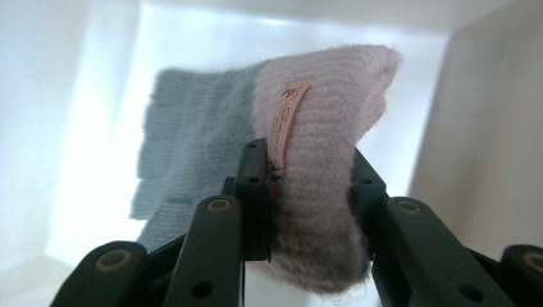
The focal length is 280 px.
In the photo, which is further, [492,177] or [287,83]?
[492,177]

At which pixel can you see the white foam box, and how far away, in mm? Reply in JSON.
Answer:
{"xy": [487, 128], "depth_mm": 136}

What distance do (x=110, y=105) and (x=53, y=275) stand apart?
0.132 meters

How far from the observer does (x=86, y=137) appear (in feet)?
0.680

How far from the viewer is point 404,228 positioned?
0.063 metres

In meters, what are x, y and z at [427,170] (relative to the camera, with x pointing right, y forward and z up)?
(0.082, 0.144, -0.009)

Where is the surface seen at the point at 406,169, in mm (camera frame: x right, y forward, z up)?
(73, 147, -9)

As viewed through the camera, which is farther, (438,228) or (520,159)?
(520,159)

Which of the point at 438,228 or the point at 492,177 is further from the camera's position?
the point at 492,177

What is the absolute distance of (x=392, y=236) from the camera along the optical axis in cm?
6.5

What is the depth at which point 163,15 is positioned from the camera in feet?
0.628

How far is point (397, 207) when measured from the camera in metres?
0.071

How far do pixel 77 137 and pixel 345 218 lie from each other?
215mm

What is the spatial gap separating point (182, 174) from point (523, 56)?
182 mm

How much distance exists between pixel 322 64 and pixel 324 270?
0.071 meters

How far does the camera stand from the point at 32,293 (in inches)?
7.24

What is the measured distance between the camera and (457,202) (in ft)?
0.456

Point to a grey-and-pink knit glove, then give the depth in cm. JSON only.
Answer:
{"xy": [318, 161], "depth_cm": 8.7}

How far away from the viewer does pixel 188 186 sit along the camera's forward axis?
6.03 inches
